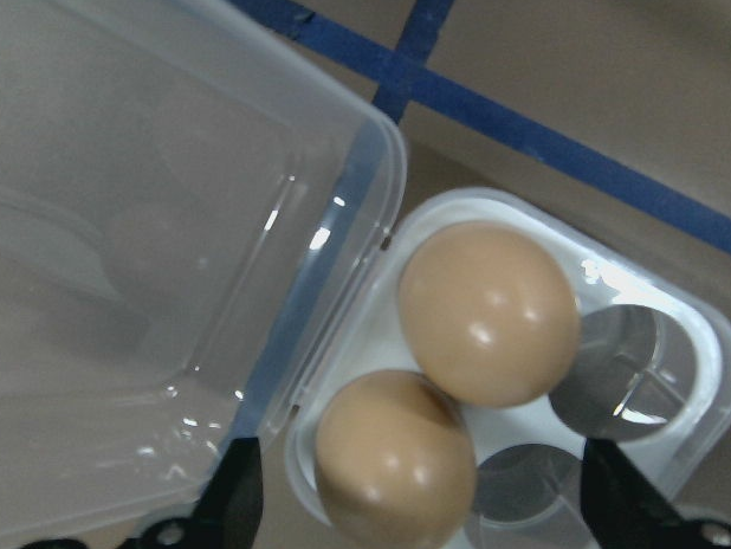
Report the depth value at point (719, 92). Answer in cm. It's 16.0 centimetres away.
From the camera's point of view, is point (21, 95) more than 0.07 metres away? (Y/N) Y
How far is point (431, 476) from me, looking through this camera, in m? 0.124 metres or so.
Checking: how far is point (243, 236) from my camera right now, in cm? Somewhere near 16.8 centimetres.
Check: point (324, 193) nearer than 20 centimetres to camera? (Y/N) Y
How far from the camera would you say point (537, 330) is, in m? Point (537, 330) sits about 0.117 metres away.
